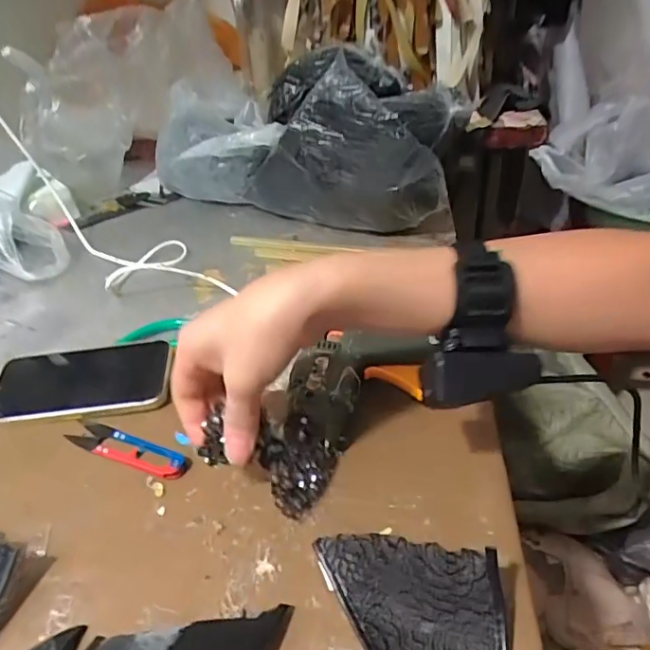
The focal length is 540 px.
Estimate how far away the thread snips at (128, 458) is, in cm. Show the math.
Opposite edges: (64, 435), (178, 477)
Physical size ≈ 9.6 cm
Size in pixels = √((178 - 64)² + (477 - 435)²) = 121 px
Depth = focal length × physical size / size in pixels = 540 × 9.6 / 121 = 42.8 cm
